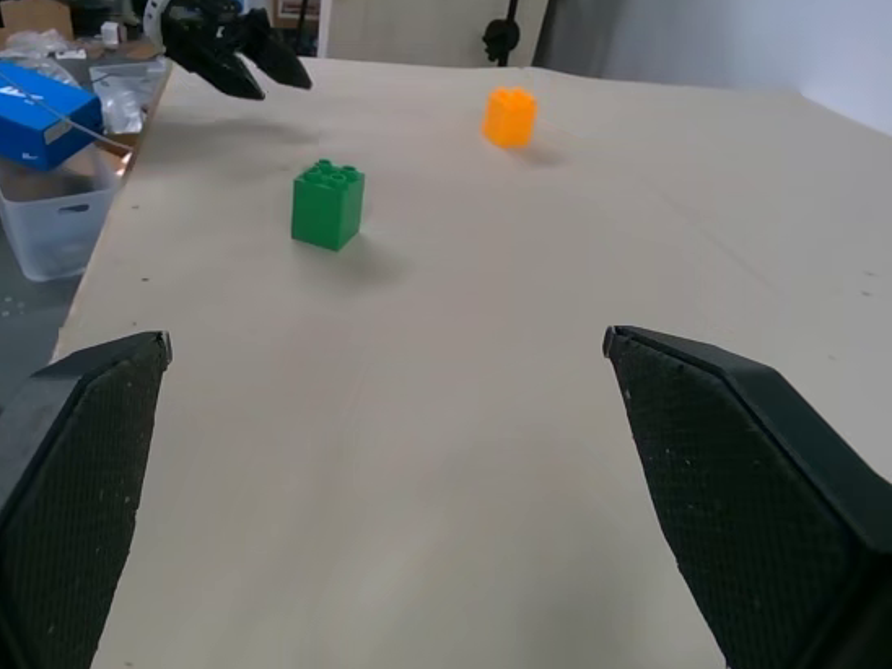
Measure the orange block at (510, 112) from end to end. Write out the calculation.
Real size ≈ 5.0 cm
Opposite edges: (505, 147), (515, 88)
Size in the image = sqrt((515 - 505)^2 + (147 - 88)^2) = 60 px
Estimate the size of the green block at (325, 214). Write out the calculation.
Real size ≈ 4.8 cm
Opposite edges: (322, 247), (331, 163)
Size in the image = sqrt((331 - 322)^2 + (247 - 163)^2) = 84 px
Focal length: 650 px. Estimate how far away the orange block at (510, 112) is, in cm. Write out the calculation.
Depth = focal length * real size / size in the image = 650 * 5.0 / 60 = 54.2 cm
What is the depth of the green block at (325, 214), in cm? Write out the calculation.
Depth = focal length * real size / size in the image = 650 * 4.8 / 84 = 37.1 cm
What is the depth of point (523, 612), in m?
0.19
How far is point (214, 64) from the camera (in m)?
0.48
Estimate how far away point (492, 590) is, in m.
0.20
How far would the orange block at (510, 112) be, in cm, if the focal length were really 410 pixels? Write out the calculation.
Depth = focal length * real size / size in the image = 410 * 5.0 / 60 = 34.2 cm
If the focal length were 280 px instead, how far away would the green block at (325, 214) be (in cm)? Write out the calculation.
Depth = focal length * real size / size in the image = 280 * 4.8 / 84 = 16.0 cm
